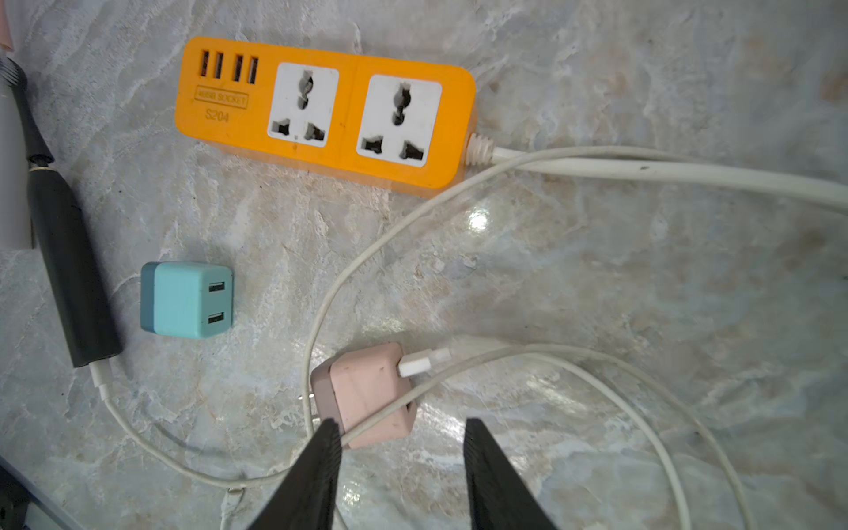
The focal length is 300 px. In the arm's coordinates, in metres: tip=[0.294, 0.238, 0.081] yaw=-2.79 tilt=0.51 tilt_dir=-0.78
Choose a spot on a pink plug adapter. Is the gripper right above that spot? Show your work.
Pink plug adapter: at (357, 381)
Where the gripper would land: (437, 363)
Error right in the picture: about -0.035 m
Error up in the picture: about -0.003 m
Picture right, in the arm's axes = (cos(yaw), sin(yaw)) = (cos(-2.79), sin(-2.79)) = (-0.939, -0.344)
Picture up, in the arm's axes = (-sin(yaw), cos(yaw)) = (0.344, -0.939)
Move = error right * picture right + error up * picture up = -0.035 * (-0.939, -0.344) + (-0.003) * (0.344, -0.939) = (0.032, 0.015) m
Target = tip + move = (0.294, 0.238) + (0.032, 0.015) = (0.326, 0.253) m
Distance to move = sqrt(0.032^2 + 0.015^2) = 0.035 m
Lined up (within 0.02 m)? 0.035 >= 0.02, so no
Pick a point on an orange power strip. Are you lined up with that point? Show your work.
Orange power strip: at (366, 120)
Where the gripper would land: (437, 363)
Error right in the picture: about -0.028 m
Error up in the picture: about 0.113 m
Picture right, in the arm's axes = (cos(yaw), sin(yaw)) = (cos(-2.79), sin(-2.79)) = (-0.939, -0.344)
Picture up, in the arm's axes = (-sin(yaw), cos(yaw)) = (0.344, -0.939)
Move = error right * picture right + error up * picture up = -0.028 * (-0.939, -0.344) + 0.113 * (0.344, -0.939) = (0.065, -0.096) m
Target = tip + move = (0.294, 0.238) + (0.065, -0.096) = (0.359, 0.142) m
Distance to move = sqrt(0.065^2 + (-0.096)^2) = 0.116 m
Lined up (within 0.02 m)? 0.116 >= 0.02, so no
